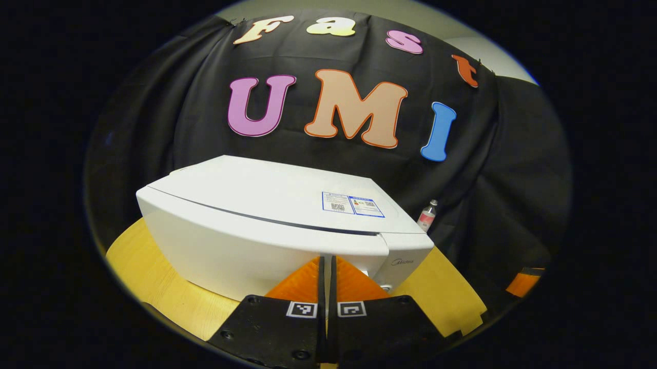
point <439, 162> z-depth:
0.55 m
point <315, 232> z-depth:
0.15 m
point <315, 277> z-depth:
0.11 m
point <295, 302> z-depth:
0.07 m
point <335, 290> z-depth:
0.09 m
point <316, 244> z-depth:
0.14 m
